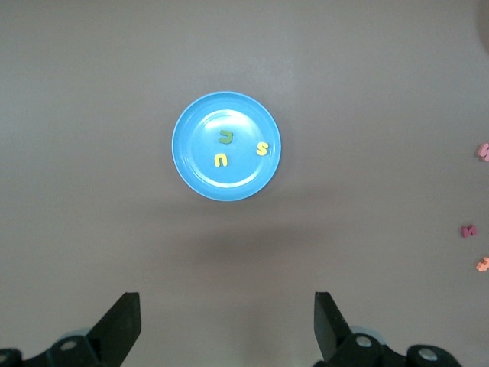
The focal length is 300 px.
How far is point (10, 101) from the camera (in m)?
0.541
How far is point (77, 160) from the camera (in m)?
0.561
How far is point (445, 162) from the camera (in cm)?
56.5
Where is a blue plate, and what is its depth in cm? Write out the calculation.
Pixel: (206, 172)
Edge pixels: (226, 92), (226, 201)
Span in pixels = 201 − 92 = 109 px
Actual span ≈ 19.7 cm
Distance from the camera = focal length × actual span / span in pixels = 300 × 19.7 / 109 = 54.2 cm
